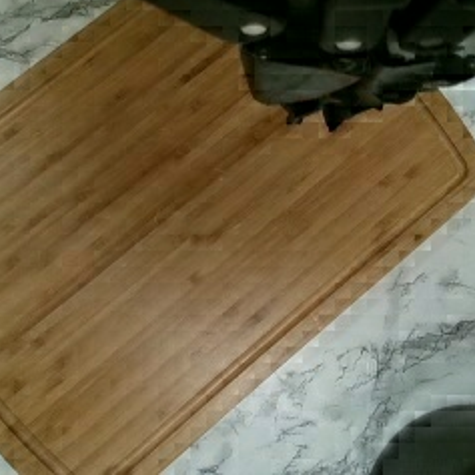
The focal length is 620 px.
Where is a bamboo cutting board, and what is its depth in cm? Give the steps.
Location: (165, 243)
Opposite edges: (39, 64), (290, 353)
Size in pixels = sqrt((290 - 39)**2 + (353 - 64)**2) = 383 px
Actual size ~ 29.4 cm
Depth = focal length * actual size / size in pixels = 620 * 29.4 / 383 = 47.6 cm
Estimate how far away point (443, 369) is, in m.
0.47
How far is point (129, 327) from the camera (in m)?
0.45
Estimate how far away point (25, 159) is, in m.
0.47
